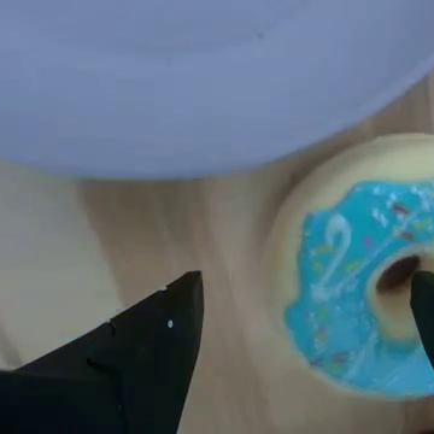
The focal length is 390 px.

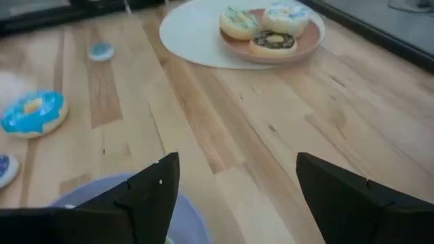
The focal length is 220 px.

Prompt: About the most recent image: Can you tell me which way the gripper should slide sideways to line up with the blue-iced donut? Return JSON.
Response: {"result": "left"}

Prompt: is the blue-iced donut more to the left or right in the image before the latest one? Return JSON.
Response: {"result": "right"}

